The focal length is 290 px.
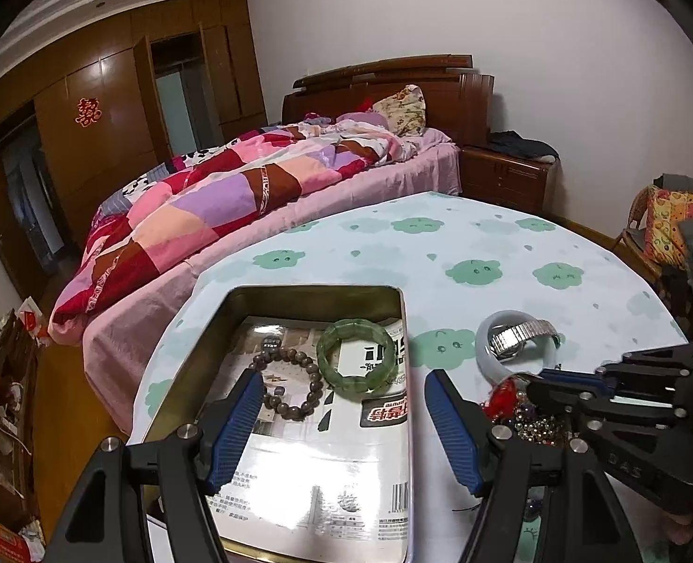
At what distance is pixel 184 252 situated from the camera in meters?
0.723

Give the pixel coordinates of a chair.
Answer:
[637, 208]

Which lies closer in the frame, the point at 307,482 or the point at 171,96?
the point at 307,482

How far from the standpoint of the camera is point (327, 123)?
6.199 feet

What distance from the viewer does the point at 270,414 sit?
18.4 centimetres

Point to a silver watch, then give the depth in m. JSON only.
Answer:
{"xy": [521, 336], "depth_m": 0.195}

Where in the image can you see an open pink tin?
(400,342)

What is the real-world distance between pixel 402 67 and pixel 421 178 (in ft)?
3.407

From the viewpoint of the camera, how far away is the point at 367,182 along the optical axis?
110.6 cm

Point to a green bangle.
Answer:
[357, 353]

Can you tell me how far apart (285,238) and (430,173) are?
1164 millimetres

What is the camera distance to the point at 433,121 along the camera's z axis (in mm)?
1568

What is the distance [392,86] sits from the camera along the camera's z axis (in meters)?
1.653

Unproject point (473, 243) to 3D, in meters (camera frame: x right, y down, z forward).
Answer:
(0.159, -0.049, 0.337)

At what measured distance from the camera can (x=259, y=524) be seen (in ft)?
0.378

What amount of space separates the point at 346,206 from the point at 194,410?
0.938m

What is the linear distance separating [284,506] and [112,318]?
2.388 ft

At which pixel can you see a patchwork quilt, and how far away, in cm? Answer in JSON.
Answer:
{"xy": [209, 200], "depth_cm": 79.5}

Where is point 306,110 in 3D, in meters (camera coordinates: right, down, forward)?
(-0.363, -1.585, 2.310)

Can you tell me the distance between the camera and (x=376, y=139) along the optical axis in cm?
127.9

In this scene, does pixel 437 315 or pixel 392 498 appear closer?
pixel 392 498

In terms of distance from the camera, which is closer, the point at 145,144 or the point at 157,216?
the point at 157,216

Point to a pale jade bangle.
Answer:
(492, 355)
